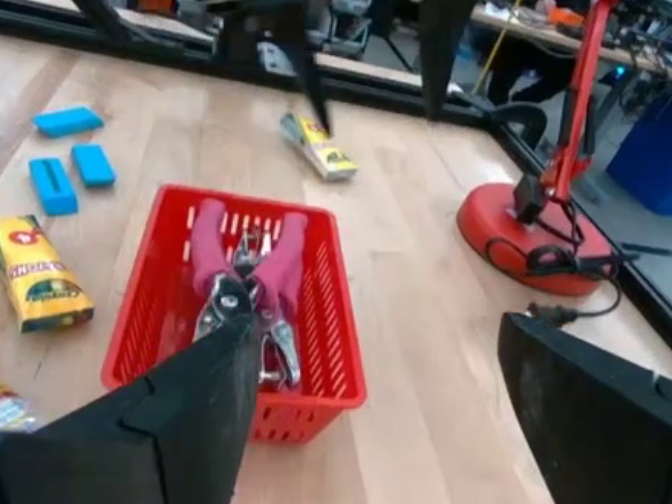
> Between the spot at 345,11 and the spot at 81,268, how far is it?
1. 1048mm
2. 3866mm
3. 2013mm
3. 2013mm
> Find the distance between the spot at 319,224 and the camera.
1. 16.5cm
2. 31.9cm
2. 31.9cm
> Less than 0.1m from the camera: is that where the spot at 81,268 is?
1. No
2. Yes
1. No
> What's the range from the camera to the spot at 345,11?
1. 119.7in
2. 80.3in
2. 80.3in
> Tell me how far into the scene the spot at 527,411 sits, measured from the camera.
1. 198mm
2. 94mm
2. 94mm
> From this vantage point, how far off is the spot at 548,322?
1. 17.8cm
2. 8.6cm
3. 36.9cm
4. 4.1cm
3. 36.9cm
